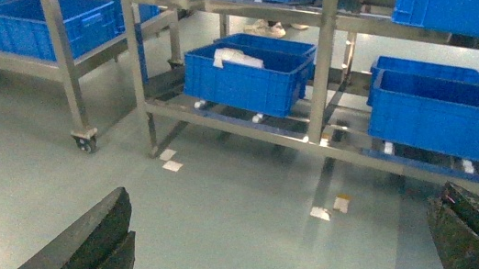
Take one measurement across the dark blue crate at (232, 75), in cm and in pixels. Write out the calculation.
True span ≈ 45.2 cm
Opposite edges: (185, 67), (304, 88)
Apparent span = √((304 − 185)² + (88 − 67)²) = 121 px
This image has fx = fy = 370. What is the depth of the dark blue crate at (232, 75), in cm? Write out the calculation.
Distance from the camera = focal length × true span / apparent span = 370 × 45.2 / 121 = 138.2 cm
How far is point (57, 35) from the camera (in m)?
1.285
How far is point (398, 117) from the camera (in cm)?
117.2
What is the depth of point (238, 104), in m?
1.355
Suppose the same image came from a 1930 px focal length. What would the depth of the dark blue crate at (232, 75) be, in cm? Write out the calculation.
Distance from the camera = focal length × true span / apparent span = 1930 × 45.2 / 121 = 721.0 cm
